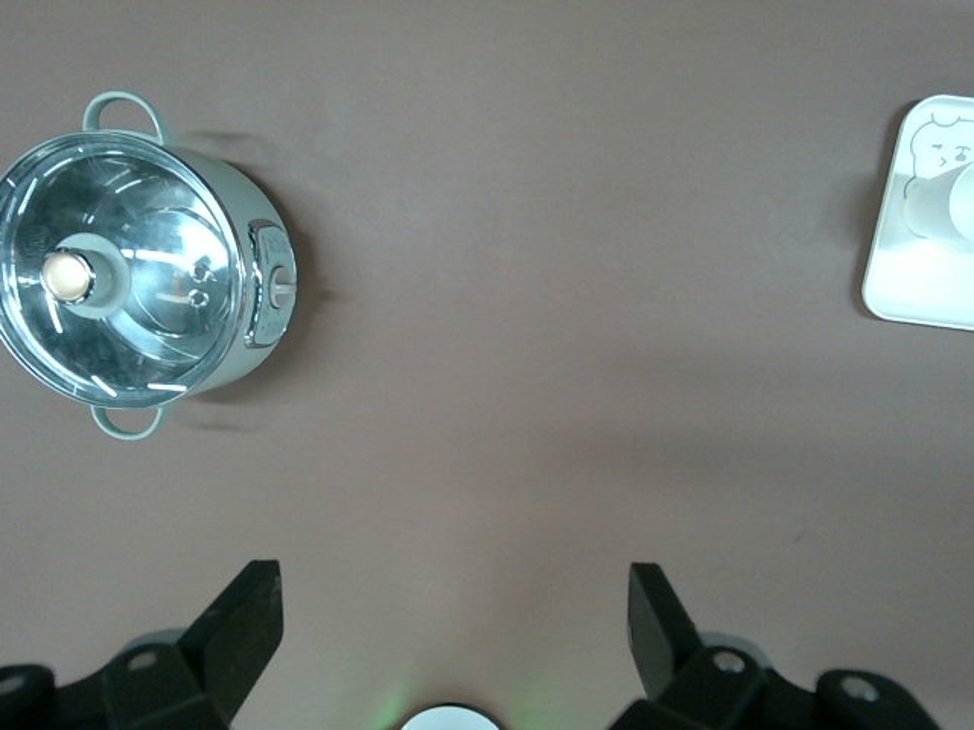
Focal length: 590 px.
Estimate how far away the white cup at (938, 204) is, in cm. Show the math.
Real span ≈ 6.0 cm
Opposite edges: (938, 175), (938, 239)
Span in the image = 239 - 175 = 64 px
Depth = focal length * real span / span in the image = 590 * 6.0 / 64 = 55.3 cm
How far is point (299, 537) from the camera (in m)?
0.69
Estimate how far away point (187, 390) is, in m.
0.53
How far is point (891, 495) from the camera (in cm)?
65.2
